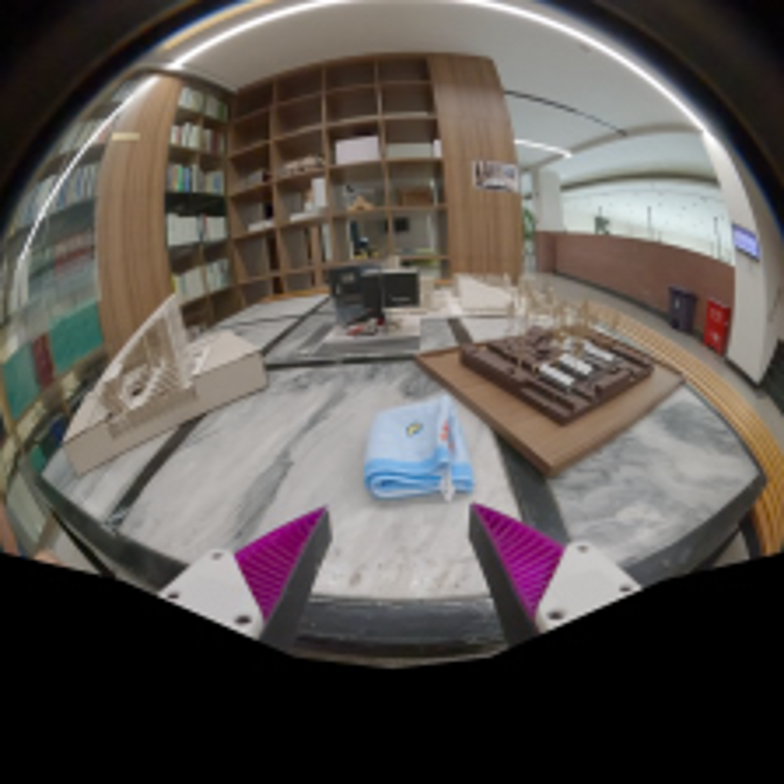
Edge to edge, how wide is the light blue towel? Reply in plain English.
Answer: Width-wise, the light blue towel comes in at 12 centimeters.
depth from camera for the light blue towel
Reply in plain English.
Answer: The estimated depth of the light blue towel from the camera is 37 centimeters.
